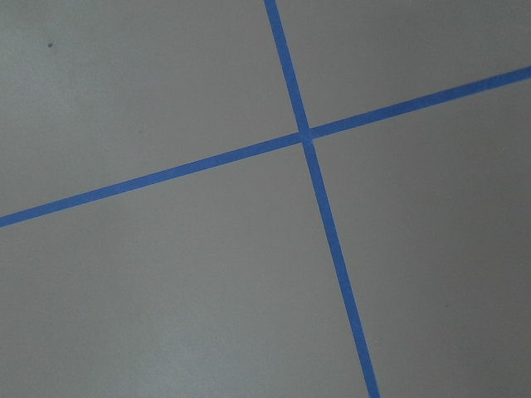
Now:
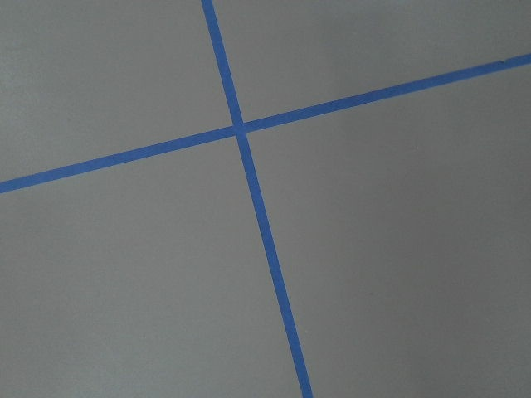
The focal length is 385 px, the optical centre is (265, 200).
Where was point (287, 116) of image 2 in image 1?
[356, 120]
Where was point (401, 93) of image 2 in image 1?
[485, 89]
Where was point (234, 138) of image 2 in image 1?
[300, 144]
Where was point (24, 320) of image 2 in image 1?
[109, 319]
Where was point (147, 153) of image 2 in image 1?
[214, 163]
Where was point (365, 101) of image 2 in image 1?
[443, 100]
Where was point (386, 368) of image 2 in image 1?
[460, 381]
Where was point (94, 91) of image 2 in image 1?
[162, 103]
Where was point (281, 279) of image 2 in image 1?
[349, 287]
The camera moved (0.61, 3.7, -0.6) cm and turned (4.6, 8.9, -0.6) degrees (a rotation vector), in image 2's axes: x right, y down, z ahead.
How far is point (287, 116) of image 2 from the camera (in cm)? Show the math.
Same point in image 1: (356, 120)
Lens distortion: small
Without the rotation = (356, 120) rotated by (-4.6, -8.9, 0.6) degrees = (294, 154)
Shift in y = 154 − 116 = 38 px
Pixels from centre = 154 − 200 = -46 px
Depth = (focal length × move down − pixels from centre × move ahead) ÷ shift = (385 × 3.7 − (-46) × (-0.6)) ÷ 38 = (1424.5 − 27.6) ÷ 38 = 1396.9 ÷ 38 = 36.8 cm
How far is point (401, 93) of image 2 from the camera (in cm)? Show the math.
Same point in image 1: (485, 89)
Lens distortion: small
Without the rotation = (485, 89) rotated by (-4.6, -8.9, 0.6) degrees = (409, 130)
Shift in y = 130 − 93 = 37 px
Pixels from centre = 130 − 200 = -70 px
Depth = (focal length × move down − pixels from centre × move ahead) ÷ shift = (385 × 3.7 − (-70) × (-0.6)) ÷ 37 = (1424.5 − 42) ÷ 37 = 1382.5 ÷ 37 = 37.4 cm
